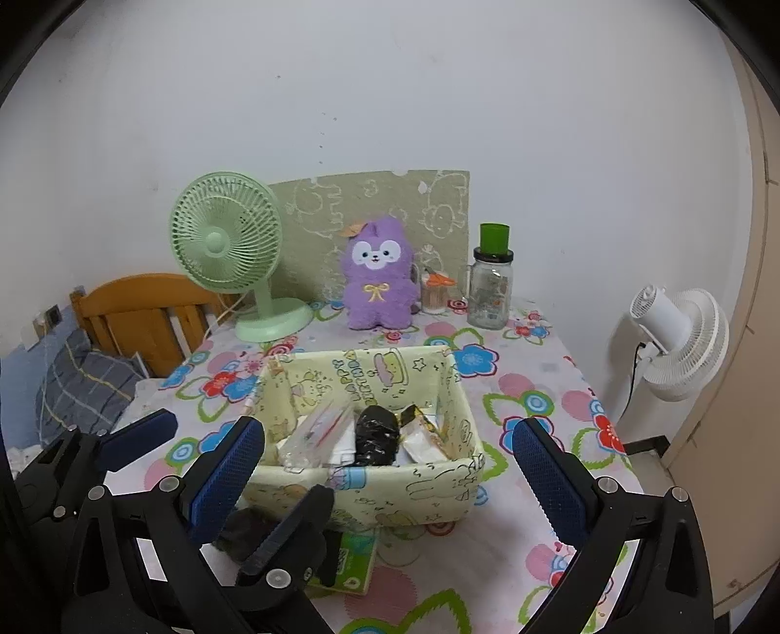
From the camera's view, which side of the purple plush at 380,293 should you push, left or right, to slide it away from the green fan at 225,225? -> left
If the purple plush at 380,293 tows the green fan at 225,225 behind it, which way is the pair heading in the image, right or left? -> right
